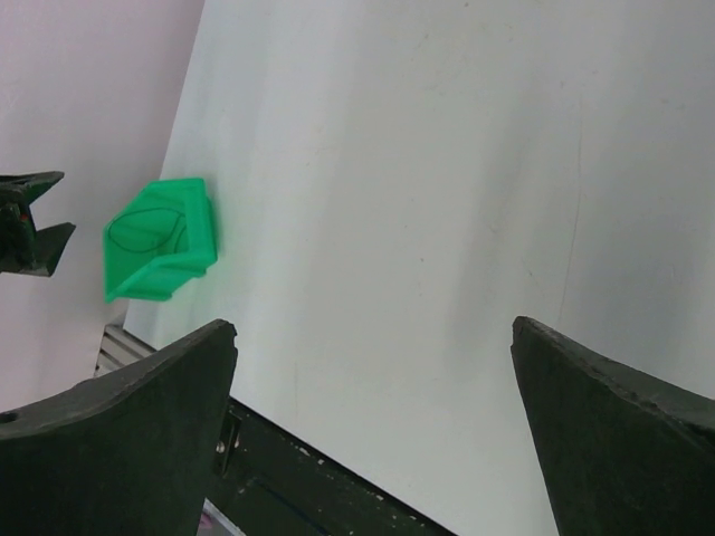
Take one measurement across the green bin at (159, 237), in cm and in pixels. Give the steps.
True size ≈ 16.6 cm
Opposite edges: (155, 182), (162, 299)
Size in pixels = sqrt((162 - 155)^2 + (299 - 182)^2) = 117 px
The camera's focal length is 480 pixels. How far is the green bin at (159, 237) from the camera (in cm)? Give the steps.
Depth = focal length * true size / size in pixels = 480 * 16.6 / 117 = 68.1 cm
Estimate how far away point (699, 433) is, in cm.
6.4
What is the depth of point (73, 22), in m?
0.706
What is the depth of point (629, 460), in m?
0.081
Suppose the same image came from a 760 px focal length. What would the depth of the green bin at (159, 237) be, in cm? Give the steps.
Depth = focal length * true size / size in pixels = 760 * 16.6 / 117 = 107.8 cm
